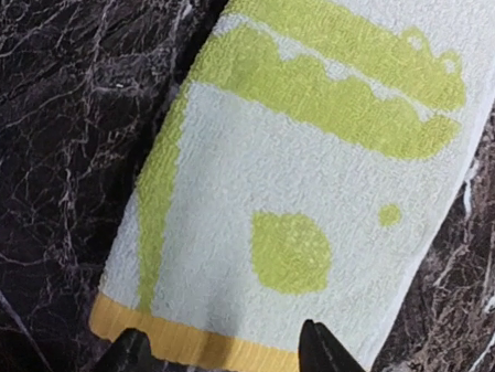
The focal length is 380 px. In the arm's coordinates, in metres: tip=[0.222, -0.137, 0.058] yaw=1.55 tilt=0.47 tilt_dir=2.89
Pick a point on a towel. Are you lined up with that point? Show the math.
Towel: at (300, 180)
Going straight down, the gripper lands at: (214, 302)
Gap right in the picture ≈ 0.031 m
Gap up in the picture ≈ 0.042 m
Picture right, in the arm's axes = (cos(yaw), sin(yaw)) = (cos(1.55), sin(1.55)) = (0.021, 1.000)
Picture up, in the arm's axes = (-sin(yaw), cos(yaw)) = (-1.000, 0.021)
Move = gap right × picture right + gap up × picture up = 0.031 × (0.021, 1.000) + 0.042 × (-1.000, 0.021) = (-0.041, 0.032) m
New position = tip + move = (0.222, -0.137) + (-0.041, 0.032) = (0.181, -0.105) m
Distance to move = √((-0.041)² + 0.032²) = 0.052 m
Lined up (within 0.02 m)? 0.052 ≥ 0.02, so no
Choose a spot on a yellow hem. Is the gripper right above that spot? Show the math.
Yellow hem: at (175, 342)
Going straight down, the gripper lands at: (214, 302)
Gap right in the picture ≈ -0.015 m
Gap up in the picture ≈ -0.014 m
Picture right, in the arm's axes = (cos(yaw), sin(yaw)) = (cos(1.55), sin(1.55)) = (0.021, 1.000)
Picture up, in the arm's axes = (-sin(yaw), cos(yaw)) = (-1.000, 0.021)
Move = gap right × picture right + gap up × picture up = -0.015 × (0.021, 1.000) + (-0.014) × (-1.000, 0.021) = (0.014, -0.015) m
New position = tip + move = (0.222, -0.137) + (0.014, -0.015) = (0.236, -0.152) m
Distance to move = √(0.014² + (-0.015)²) = 0.021 m
Lined up (within 0.02 m)? 0.021 ≥ 0.02, so no
